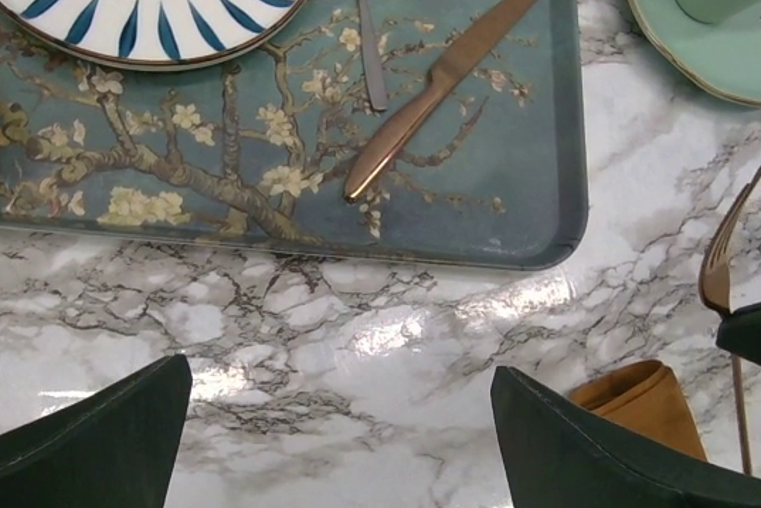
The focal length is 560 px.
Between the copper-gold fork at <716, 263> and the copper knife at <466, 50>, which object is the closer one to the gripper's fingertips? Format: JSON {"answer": "copper-gold fork"}
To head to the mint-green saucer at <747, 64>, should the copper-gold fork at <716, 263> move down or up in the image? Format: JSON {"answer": "up"}
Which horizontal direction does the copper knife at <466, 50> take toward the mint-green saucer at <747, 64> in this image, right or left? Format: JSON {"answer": "right"}
